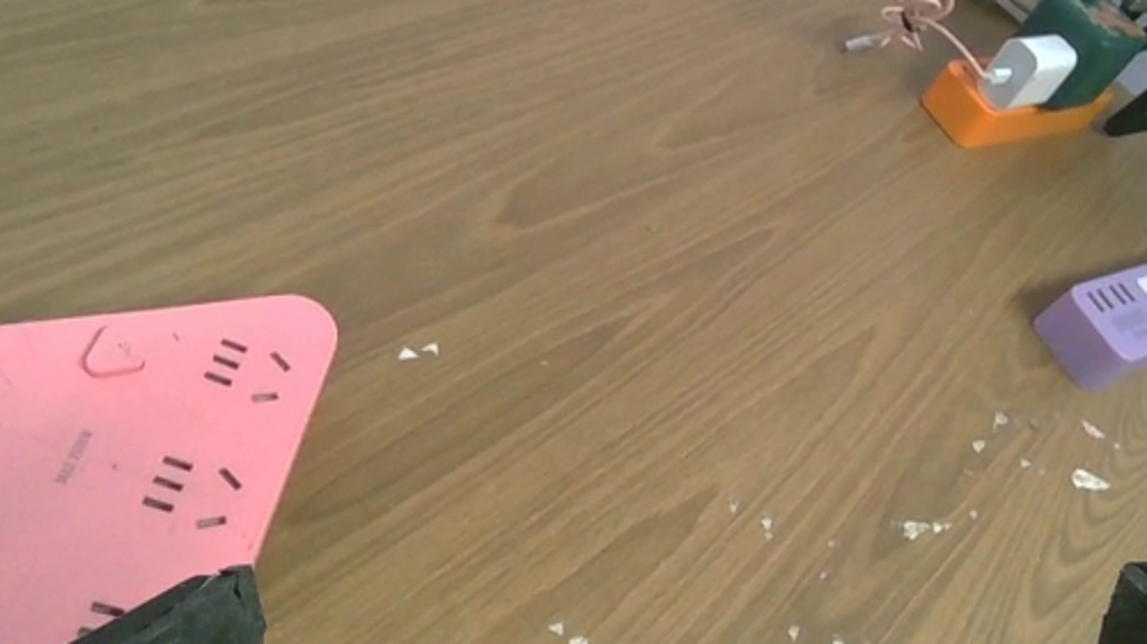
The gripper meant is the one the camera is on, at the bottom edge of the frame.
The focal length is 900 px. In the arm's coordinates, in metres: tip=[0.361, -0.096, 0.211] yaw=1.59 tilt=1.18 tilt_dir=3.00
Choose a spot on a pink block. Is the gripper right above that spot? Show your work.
Pink block: pixel (118, 445)
Spot straight below the gripper: below the picture
Gap right in the picture ~ -0.100 m
Gap up in the picture ~ 0.093 m
Picture right, in the arm's axes = (cos(yaw), sin(yaw)) = (cos(1.59), sin(1.59)) = (-0.019, 1.000)
Picture up, in the arm's axes = (-sin(yaw), cos(yaw)) = (-1.000, -0.019)
Move = gap right * picture right + gap up * picture up = -0.100 * (-0.019, 1.000) + 0.093 * (-1.000, -0.019) = (-0.091, -0.102) m
Target = tip + move = (0.361, -0.096) + (-0.091, -0.102) = (0.270, -0.198) m
Distance to move = sqrt((-0.091)**2 + (-0.102)**2) = 0.137 m
Lined up (within 0.02 m)? 0.137 >= 0.02, so no
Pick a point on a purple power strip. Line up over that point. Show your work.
Purple power strip: pixel (1122, 319)
Spot straight below the gripper: below the picture
Gap right in the picture ~ 0.320 m
Gap up in the picture ~ 0.261 m
Picture right, in the arm's axes = (cos(yaw), sin(yaw)) = (cos(1.59), sin(1.59)) = (-0.019, 1.000)
Picture up, in the arm's axes = (-sin(yaw), cos(yaw)) = (-1.000, -0.019)
Move = gap right * picture right + gap up * picture up = 0.320 * (-0.019, 1.000) + 0.261 * (-1.000, -0.019) = (-0.267, 0.315) m
Target = tip + move = (0.361, -0.096) + (-0.267, 0.315) = (0.094, 0.219) m
Distance to move = sqrt((-0.267)**2 + 0.315**2) = 0.413 m
Lined up to begin with (within 0.02 m)? 0.413 >= 0.02, so no
